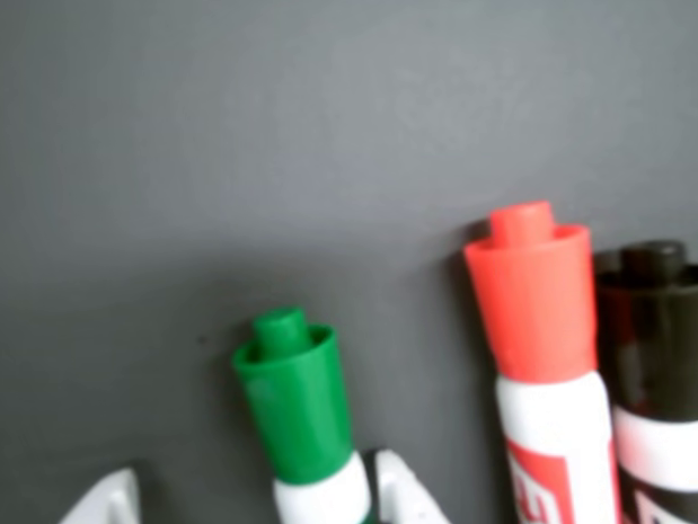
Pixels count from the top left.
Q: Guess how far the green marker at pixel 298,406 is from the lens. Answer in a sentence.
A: It's roughly 7.1 cm from the lens.
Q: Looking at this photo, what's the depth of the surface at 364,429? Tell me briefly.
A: Approximately 9.2 cm.
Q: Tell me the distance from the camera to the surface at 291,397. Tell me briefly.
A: 7.0 cm, roughly.
